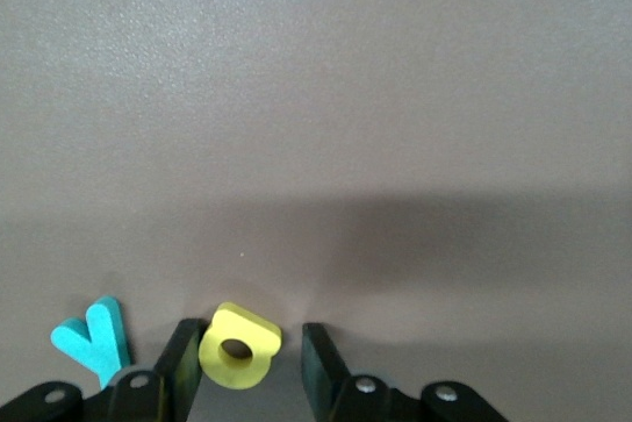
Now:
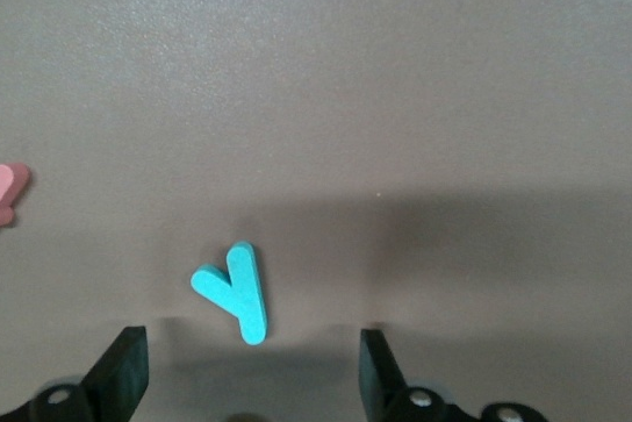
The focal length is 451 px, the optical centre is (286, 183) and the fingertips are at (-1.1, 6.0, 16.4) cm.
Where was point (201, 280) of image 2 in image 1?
[61, 337]
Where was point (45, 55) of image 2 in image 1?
out of view
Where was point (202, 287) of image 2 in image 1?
[63, 345]
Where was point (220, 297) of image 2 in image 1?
[80, 354]
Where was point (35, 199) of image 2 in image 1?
out of view
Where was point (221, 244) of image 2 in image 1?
[88, 299]
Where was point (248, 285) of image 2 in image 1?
[108, 341]
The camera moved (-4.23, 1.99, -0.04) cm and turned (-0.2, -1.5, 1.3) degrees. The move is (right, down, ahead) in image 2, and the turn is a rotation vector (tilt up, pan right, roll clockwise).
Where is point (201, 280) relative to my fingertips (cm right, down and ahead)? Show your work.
Same point in image 1: (61, 337)
Lens distortion: small
Corrected for the turn = (61, 337) rotated by (0.2, 1.5, -1.3) degrees = (79, 338)
Parallax in x = 79 - 201 = -122 px
Pixels from centre = 79 - 286 = -207 px
Depth = (focal length * move right - pixels from centre * move ahead) / parallax = (451 * (-4.23) - (-207) * (-0.04)) / (-122) = (-1907.73 - 8.28) / (-122) = -1916.01 / (-122) = 15.7 cm
Right of the camera = (x - centre x) * depth / focal length = (201 - 286) * 15.7 / 451 = -3.0 cm
Down from the camera = (y - centre y) * depth / focal length = (280 - 183) * 15.7 / 451 = 3.4 cm
From the fingertips = (right, down, depth) - fingertips = (-3.0, 3.4, 15.7) - (-1.1, 6.0, 16.4) = (-1.9, -2.6, -0.7) cm
Between the fingers? no
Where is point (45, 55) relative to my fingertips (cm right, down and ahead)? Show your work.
Same point in image 1: out of view, so can't triangulate
Depth by eye ~ 15.8 cm
Right of the camera = (x - centre x) * depth / focal length = (45 - 286) * 15.8 / 451 = -8.4 cm
Down from the camera = (y - centre y) * depth / focal length = (55 - 183) * 15.8 / 451 = -4.5 cm
From the fingertips = (right, down, depth) - fingertips = (-8.4, -4.5, 15.8) - (-1.1, 6.0, 16.4) = (-7.3, -10.5, -0.6) cm
Between the fingers? no
